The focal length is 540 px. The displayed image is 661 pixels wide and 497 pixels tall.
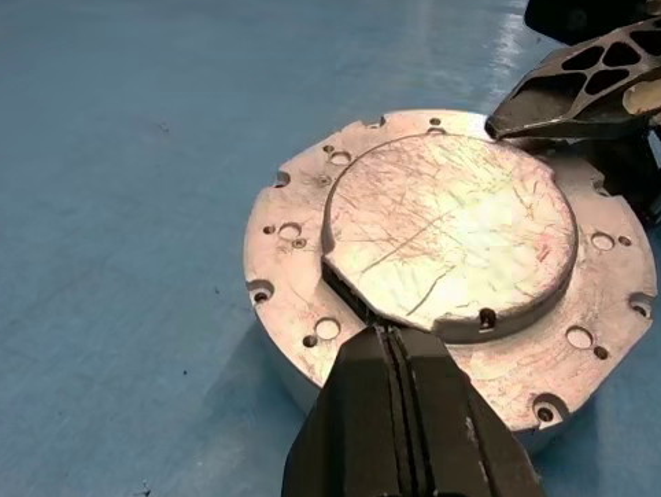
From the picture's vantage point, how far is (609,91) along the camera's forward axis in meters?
0.136

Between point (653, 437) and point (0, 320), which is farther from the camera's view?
point (0, 320)

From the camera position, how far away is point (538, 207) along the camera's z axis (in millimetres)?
123

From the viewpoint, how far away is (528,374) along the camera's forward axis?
103 mm

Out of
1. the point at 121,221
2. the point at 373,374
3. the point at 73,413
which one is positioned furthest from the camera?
the point at 121,221

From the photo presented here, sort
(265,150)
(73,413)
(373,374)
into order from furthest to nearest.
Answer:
(265,150)
(73,413)
(373,374)

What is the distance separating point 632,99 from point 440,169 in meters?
0.055

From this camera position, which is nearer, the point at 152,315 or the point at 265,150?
the point at 152,315

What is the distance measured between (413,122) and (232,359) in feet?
0.273

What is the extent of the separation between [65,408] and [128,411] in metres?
0.016

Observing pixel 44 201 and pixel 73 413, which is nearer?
pixel 73 413

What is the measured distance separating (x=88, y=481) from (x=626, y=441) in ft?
0.442

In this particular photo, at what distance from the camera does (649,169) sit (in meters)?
0.179

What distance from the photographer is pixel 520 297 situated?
4.24 inches

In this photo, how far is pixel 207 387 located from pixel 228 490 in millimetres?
29

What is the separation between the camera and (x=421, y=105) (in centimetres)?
27.6

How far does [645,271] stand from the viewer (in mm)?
120

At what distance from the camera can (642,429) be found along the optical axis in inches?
5.51

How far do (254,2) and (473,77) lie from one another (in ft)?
0.554

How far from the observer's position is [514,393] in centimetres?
10.1

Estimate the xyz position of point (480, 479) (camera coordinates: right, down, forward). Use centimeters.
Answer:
(1.7, 2.7, 6.0)

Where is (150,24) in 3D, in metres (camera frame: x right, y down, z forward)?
(-0.111, -0.138, 0.341)

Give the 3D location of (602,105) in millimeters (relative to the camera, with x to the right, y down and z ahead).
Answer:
(70, -36, 138)
